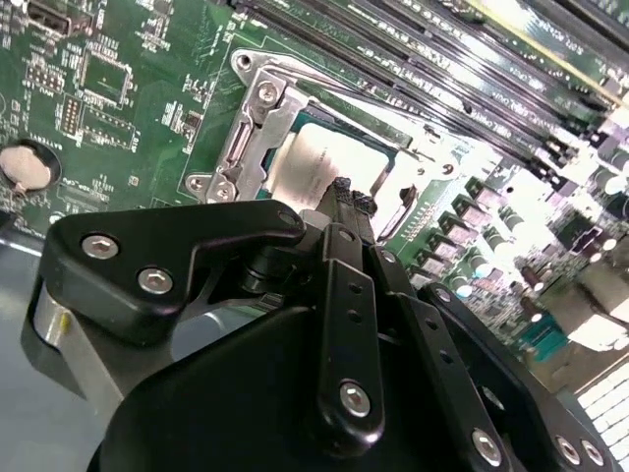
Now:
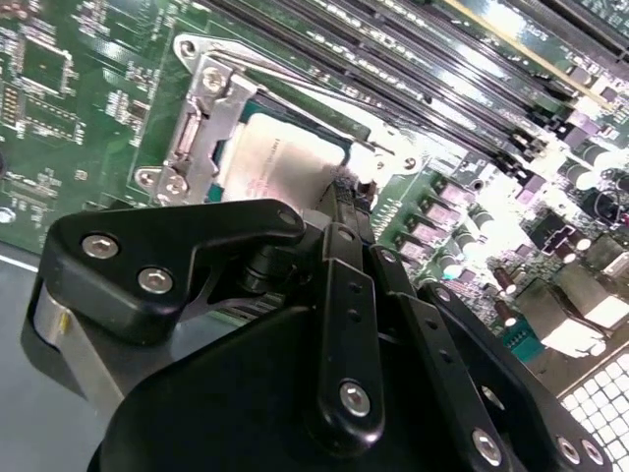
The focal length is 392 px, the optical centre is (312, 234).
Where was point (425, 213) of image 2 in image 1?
[460, 216]
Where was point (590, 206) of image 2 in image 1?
[617, 209]
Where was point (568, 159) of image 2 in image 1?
[599, 165]
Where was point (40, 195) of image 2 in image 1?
[93, 200]
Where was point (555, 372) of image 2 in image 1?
[578, 365]
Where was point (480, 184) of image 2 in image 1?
[511, 188]
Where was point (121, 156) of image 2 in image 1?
[173, 163]
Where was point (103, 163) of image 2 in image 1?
[155, 170]
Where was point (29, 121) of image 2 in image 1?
[88, 130]
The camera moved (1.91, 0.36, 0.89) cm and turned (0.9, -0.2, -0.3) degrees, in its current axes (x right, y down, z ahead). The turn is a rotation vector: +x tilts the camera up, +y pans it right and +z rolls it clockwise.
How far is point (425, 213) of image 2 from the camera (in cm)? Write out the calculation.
Same point in image 1: (460, 216)
Lens distortion: small
With the camera's turn undone = (460, 216) rotated by (-0.9, 0.2, 0.3) degrees = (462, 223)
Shift in x = 462 - 425 = 37 px
Pixels from centre = 462 - 312 = 150 px
Depth = (focal length × move right - pixels from centre × move ahead) / shift = (392 × 1.91 - 150 × 0.89) / 37 = (748.72 - 133.5) / 37 = 615.22 / 37 = 16.6 cm
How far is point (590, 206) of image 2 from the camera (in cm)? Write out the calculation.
Same point in image 1: (617, 209)
Lens distortion: small
With the camera's turn undone = (617, 209) rotated by (-0.9, 0.2, 0.3) degrees = (619, 217)
Shift in x = 619 - 590 = 29 px
Pixels from centre = 619 - 312 = 307 px
Depth = (focal length × move right - pixels from centre × move ahead) / shift = (392 × 1.91 - 307 × 0.89) / 29 = (748.72 - 273.23) / 29 = 475.49 / 29 = 16.4 cm
